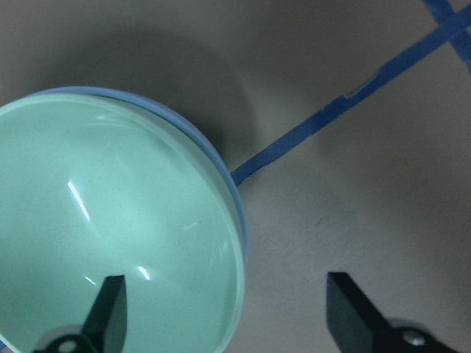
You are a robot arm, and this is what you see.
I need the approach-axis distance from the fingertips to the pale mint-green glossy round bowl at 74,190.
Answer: Approximately 9.7 centimeters.
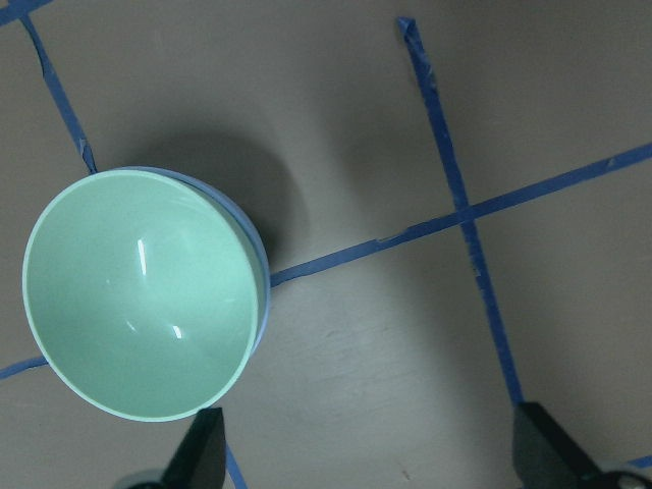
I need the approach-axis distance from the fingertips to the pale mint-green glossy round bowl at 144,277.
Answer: Approximately 21.7 centimeters.
